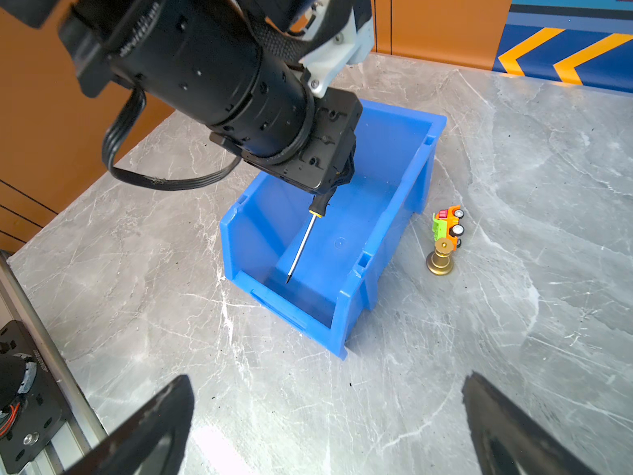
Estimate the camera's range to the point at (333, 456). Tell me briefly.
Estimated at 25.5 centimeters.
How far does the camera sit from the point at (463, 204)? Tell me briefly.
About 34.5 centimeters from the camera.
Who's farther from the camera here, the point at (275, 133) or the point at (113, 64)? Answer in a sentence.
My answer is the point at (275, 133).
